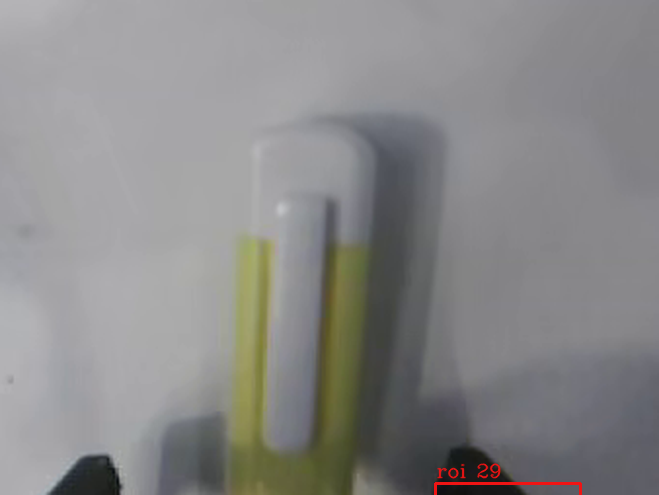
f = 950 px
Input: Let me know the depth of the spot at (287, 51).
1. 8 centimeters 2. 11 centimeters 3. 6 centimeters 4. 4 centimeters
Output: 2
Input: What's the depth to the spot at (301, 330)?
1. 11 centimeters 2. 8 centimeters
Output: 1
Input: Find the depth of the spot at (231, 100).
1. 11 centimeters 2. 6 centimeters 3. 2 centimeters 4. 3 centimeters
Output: 1
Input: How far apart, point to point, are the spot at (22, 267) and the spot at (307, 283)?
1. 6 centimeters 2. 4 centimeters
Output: 2
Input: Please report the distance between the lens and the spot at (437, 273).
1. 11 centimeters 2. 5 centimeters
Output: 1
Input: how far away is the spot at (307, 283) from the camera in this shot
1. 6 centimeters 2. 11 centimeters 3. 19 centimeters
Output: 2
